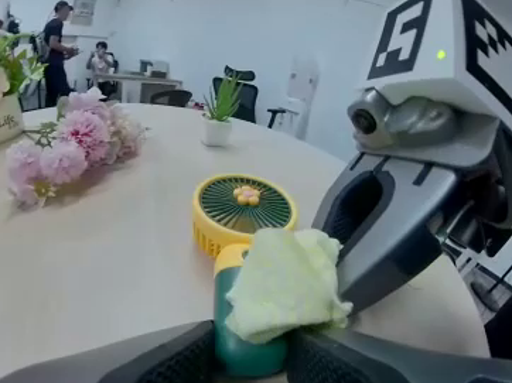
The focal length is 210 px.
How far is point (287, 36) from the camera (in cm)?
208.5
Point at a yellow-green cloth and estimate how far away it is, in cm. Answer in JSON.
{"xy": [284, 289], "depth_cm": 8.5}
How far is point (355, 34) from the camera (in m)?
1.76
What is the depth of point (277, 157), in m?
0.41
